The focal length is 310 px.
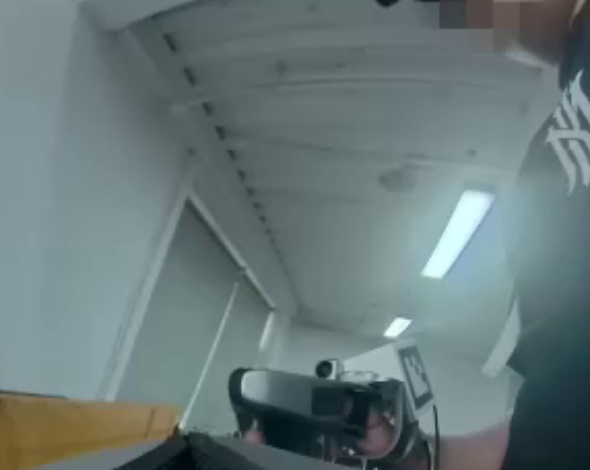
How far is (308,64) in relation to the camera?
174.3 centimetres

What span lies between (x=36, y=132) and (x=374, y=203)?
2.34 meters

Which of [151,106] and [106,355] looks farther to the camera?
[151,106]

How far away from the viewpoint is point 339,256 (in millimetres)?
3386

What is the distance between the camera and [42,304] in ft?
3.37

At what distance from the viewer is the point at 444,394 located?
13.803 feet

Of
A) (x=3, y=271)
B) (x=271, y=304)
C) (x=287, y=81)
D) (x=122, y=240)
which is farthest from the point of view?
(x=271, y=304)

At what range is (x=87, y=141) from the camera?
49.81 inches

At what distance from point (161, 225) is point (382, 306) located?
3.08 m

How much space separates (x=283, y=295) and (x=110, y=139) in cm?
316.0

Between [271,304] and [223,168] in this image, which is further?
[271,304]

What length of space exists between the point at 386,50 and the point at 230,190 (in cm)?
151.2

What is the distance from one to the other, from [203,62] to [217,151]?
0.70 meters

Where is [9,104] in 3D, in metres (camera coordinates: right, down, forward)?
(-1.040, -0.579, 0.841)

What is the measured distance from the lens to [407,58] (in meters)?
1.62

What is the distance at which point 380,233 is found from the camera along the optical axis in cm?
292.7

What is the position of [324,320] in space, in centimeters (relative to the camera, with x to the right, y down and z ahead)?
(48.2, 126.1, 474.0)

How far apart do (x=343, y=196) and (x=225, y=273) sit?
139.8 centimetres

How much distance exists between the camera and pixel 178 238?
2339 mm

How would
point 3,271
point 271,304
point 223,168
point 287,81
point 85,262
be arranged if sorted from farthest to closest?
point 271,304 → point 223,168 → point 287,81 → point 85,262 → point 3,271

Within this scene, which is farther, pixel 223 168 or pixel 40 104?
pixel 223 168

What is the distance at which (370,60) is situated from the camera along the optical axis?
5.483 feet

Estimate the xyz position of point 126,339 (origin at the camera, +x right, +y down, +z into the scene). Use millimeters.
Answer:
(-973, 625, 1592)
